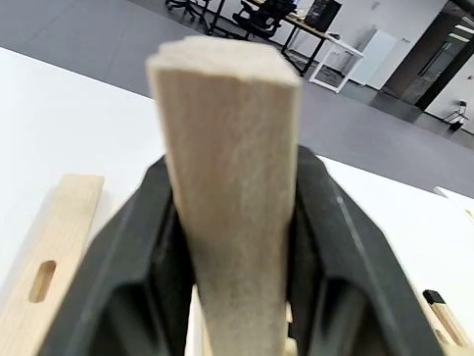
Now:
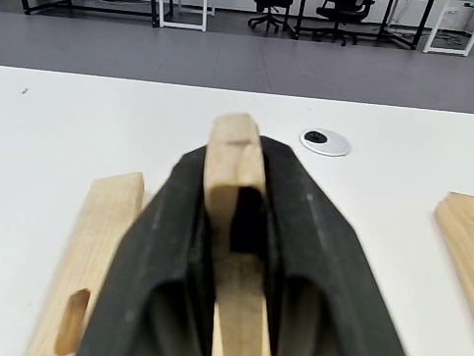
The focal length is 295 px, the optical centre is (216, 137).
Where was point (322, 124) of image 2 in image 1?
hidden
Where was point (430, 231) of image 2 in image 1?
hidden
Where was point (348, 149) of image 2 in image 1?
hidden
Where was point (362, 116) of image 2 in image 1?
hidden
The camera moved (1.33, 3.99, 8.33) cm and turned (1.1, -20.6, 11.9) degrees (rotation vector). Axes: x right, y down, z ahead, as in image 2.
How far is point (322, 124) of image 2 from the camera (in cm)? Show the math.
Same point in image 1: hidden, so can't triangulate
Estimated depth ≈ 37.1 cm
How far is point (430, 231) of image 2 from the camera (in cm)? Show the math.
Same point in image 1: hidden, so can't triangulate
Estimated depth ≈ 23.8 cm
